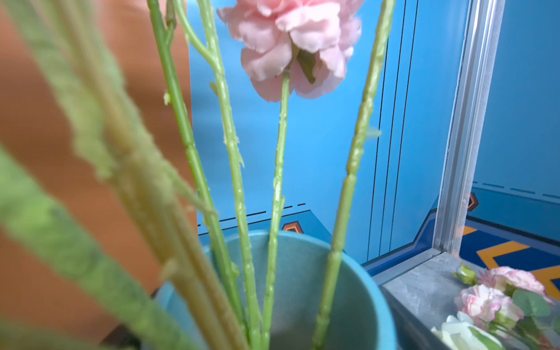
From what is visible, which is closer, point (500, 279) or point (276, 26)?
point (276, 26)

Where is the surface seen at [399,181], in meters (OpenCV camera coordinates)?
(0.242, 0.011, 0.472)

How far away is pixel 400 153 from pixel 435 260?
0.237 m

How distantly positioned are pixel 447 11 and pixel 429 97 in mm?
155

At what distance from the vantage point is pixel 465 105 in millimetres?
517

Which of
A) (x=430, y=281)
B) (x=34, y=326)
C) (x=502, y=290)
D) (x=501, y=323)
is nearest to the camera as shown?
(x=34, y=326)

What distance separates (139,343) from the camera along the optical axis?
0.208 feet

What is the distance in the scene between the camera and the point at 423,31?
0.425m

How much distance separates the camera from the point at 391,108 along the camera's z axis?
0.419 m

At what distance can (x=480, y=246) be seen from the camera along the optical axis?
1.784 ft

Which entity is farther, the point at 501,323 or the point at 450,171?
the point at 450,171

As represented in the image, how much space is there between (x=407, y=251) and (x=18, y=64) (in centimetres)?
65.5

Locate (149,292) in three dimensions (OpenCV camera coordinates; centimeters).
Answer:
(-14.7, 12.4, 25.1)

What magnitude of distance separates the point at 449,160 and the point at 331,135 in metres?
0.377

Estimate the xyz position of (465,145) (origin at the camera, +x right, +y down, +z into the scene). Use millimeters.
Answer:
(414, -62, 524)

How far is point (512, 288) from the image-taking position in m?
0.361

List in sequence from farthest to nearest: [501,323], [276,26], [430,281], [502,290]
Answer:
[430,281] > [502,290] > [501,323] > [276,26]

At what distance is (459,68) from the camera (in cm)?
51.2

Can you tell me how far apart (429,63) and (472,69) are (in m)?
0.130

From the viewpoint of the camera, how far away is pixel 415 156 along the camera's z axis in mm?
487

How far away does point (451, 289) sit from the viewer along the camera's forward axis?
415mm

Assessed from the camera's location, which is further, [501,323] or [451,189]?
[451,189]

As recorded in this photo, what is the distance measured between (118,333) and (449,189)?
66.8 centimetres
